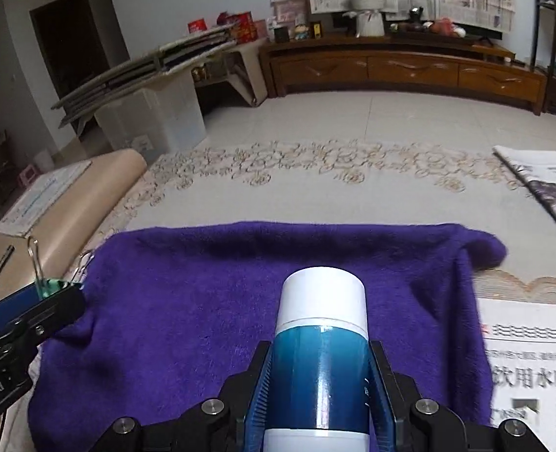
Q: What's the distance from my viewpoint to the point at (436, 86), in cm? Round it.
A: 154cm
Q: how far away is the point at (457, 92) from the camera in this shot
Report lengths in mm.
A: 1504mm
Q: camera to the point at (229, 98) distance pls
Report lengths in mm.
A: 2086mm
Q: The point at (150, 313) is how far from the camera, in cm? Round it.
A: 24cm
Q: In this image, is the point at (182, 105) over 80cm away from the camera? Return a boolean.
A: true
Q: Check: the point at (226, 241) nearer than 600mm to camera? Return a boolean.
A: true
